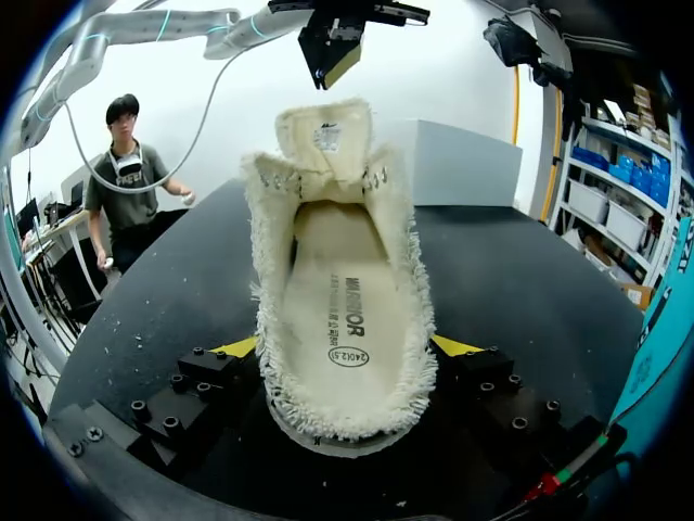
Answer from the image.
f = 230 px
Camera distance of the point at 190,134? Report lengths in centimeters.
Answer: 111.7 cm
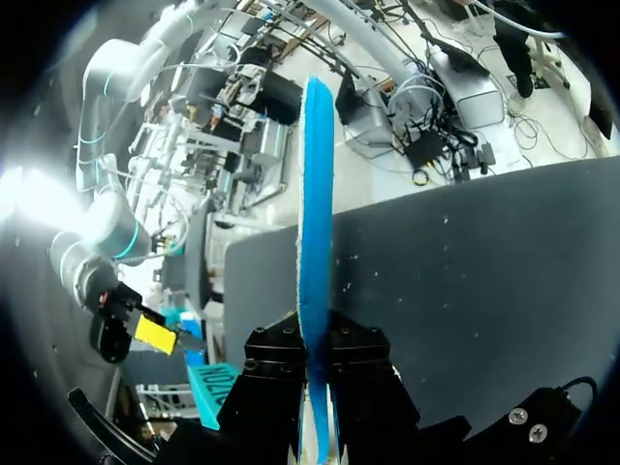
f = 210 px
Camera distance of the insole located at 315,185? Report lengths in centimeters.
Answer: 6.7 cm
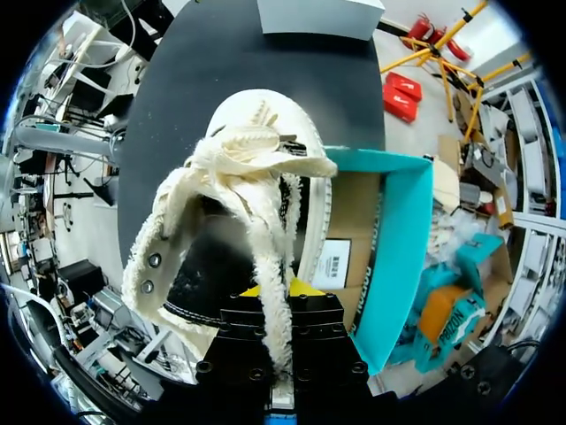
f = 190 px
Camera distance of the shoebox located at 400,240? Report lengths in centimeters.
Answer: 26.8 cm
